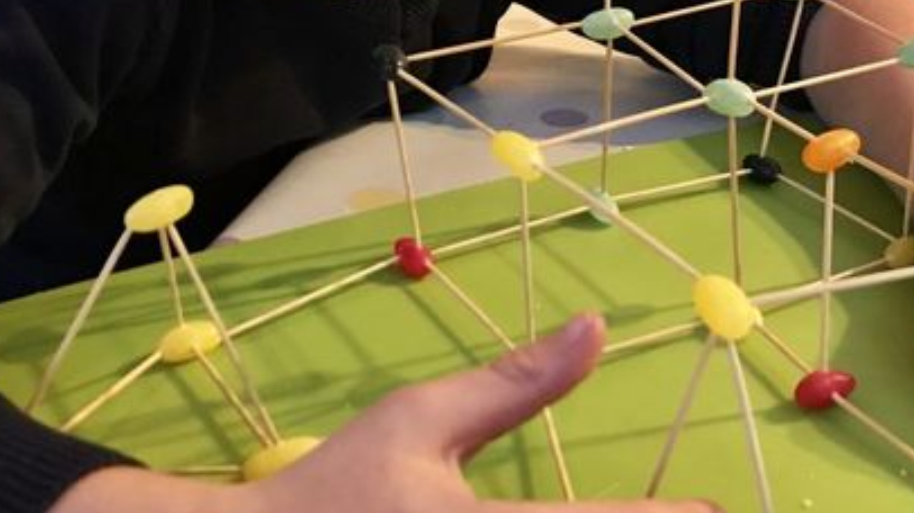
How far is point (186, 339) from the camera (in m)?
0.495
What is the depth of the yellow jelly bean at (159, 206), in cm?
46.7
